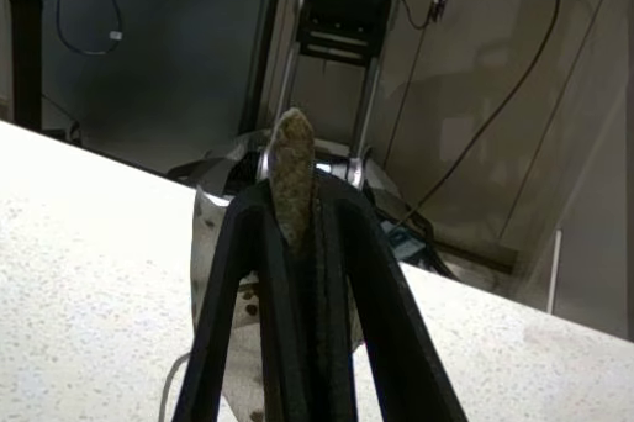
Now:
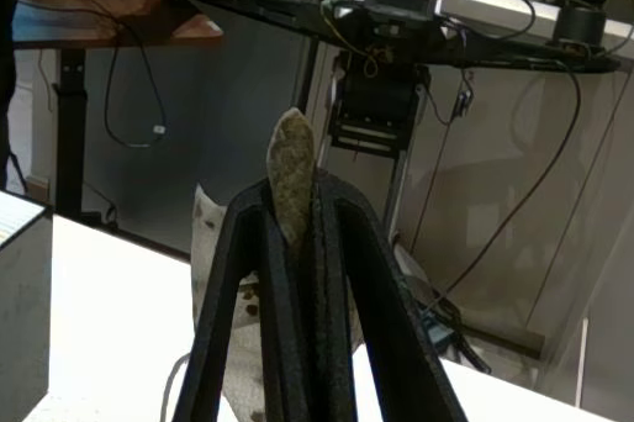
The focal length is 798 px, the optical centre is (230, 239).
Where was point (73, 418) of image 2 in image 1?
[3, 332]
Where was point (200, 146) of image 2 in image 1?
[164, 58]
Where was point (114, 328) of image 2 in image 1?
[51, 236]
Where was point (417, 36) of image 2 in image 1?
out of view
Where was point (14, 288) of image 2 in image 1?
out of view
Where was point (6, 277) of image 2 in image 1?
out of view
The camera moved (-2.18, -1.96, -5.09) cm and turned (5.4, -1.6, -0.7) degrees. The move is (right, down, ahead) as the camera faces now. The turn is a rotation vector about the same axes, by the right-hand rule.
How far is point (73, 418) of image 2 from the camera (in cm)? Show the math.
In image 1: (3, 332)
Lens distortion: small
With the camera's turn undone = (3, 332) rotated by (-5.4, 1.6, 0.7) degrees = (22, 406)
Shift in x = 22 − 73 = -51 px
Pixels from centre = 22 − 230 = -208 px
Depth = (focal length × move right − pixels from centre × move ahead) ÷ shift = (798 × (-2.18) − (-208) × (-5.09)) ÷ (-51) = (-1739.64 − 1058.72) ÷ (-51) = -2798.36 ÷ (-51) = 54.9 cm
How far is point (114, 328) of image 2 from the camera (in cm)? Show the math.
In image 1: (51, 236)
Lens distortion: small
With the camera's turn undone = (51, 236) rotated by (-5.4, 1.6, 0.7) degrees = (73, 309)
Shift in x = 73 − 114 = -41 px
Pixels from centre = 73 − 230 = -157 px
Depth = (focal length × move right − pixels from centre × move ahead) ÷ shift = (798 × (-2.18) − (-157) × (-5.09)) ÷ (-41) = (-1739.64 − 799.13) ÷ (-41) = -2538.77 ÷ (-41) = 61.9 cm
